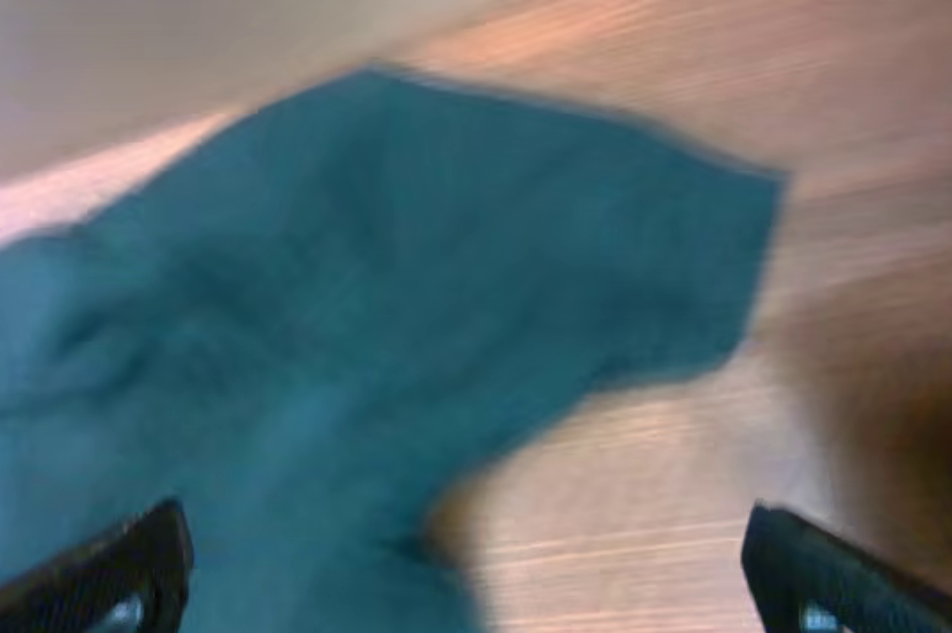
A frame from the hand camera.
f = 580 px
How much does the wrist need to advance for the fingertips to be even with the dark fabric at pixel 424,258?
[a] 29.3 cm
[b] 15.1 cm
[b]
Estimate the left/right move needed to align the gripper with the dark fabric at pixel 424,258.
[a] 2.4 cm to the left
[b] 2.4 cm to the right
[a]
